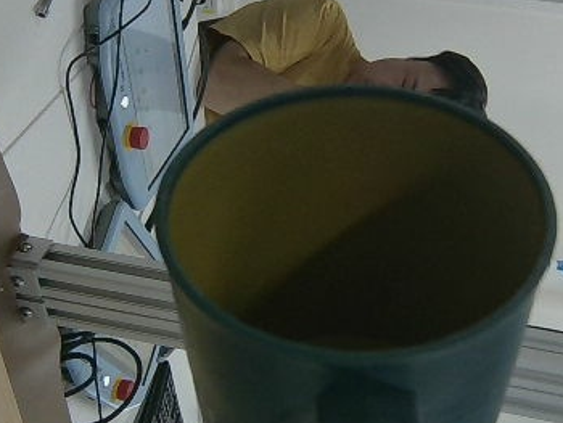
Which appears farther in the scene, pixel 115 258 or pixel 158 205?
pixel 115 258

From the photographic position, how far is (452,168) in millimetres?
175

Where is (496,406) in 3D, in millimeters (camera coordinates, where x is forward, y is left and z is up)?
(148, -43, -39)

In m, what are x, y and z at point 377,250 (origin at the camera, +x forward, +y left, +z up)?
(0.200, -0.026, -0.010)

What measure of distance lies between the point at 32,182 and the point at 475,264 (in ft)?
2.215

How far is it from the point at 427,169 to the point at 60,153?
707 mm

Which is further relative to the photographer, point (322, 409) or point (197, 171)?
point (197, 171)

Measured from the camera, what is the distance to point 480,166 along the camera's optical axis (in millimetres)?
168

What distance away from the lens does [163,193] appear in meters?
0.159

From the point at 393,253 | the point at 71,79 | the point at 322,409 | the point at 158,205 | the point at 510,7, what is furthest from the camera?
the point at 510,7

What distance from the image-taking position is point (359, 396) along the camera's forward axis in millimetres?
122

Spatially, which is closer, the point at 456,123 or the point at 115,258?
the point at 456,123

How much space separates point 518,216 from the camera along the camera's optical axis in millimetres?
158

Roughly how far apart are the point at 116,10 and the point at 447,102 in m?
0.737

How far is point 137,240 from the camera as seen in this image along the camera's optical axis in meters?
1.014

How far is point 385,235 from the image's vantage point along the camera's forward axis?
196 millimetres

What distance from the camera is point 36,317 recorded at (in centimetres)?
57.6

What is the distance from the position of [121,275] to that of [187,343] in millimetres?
401

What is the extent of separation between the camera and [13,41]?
2.292 ft

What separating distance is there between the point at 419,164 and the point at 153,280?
378 millimetres

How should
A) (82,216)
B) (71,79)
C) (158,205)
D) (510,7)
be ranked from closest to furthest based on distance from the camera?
(158,205) < (71,79) < (82,216) < (510,7)

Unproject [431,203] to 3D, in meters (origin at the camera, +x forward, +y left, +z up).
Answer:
(0.184, -0.037, 0.002)

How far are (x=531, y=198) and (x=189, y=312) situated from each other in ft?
0.240
